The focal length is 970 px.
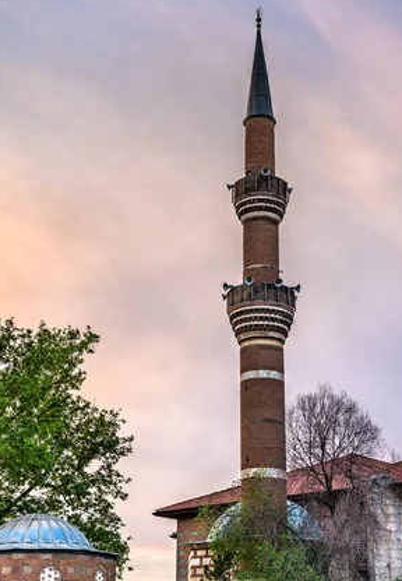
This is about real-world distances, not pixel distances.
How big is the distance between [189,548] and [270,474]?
5.53 m

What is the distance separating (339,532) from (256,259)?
33.2 ft

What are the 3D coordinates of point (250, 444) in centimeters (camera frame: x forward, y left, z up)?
(3103, -159, -496)

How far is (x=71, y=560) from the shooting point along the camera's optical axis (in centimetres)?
2441

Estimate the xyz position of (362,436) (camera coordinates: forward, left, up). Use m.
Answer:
(30.63, -5.11, -4.62)

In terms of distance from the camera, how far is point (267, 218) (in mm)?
34353

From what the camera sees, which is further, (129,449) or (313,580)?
(129,449)

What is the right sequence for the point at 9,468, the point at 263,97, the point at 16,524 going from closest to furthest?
the point at 16,524 < the point at 9,468 < the point at 263,97

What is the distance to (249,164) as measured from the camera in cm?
3538

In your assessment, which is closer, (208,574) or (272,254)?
(208,574)

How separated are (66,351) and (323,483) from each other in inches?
374

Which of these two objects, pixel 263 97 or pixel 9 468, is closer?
pixel 9 468

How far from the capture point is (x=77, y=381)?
3256 centimetres

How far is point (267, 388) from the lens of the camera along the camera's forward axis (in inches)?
1246

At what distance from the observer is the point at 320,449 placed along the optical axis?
103ft

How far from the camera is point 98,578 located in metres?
24.9

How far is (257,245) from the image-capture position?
34.0m

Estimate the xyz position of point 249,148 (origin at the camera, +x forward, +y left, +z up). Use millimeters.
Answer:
(35681, -1763, 5183)

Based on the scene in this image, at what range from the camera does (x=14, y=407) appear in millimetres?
30347

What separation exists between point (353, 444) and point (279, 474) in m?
2.51

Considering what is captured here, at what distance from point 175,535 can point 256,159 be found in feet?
57.5

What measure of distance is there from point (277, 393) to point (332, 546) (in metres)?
5.70

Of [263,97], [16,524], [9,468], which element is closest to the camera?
[16,524]
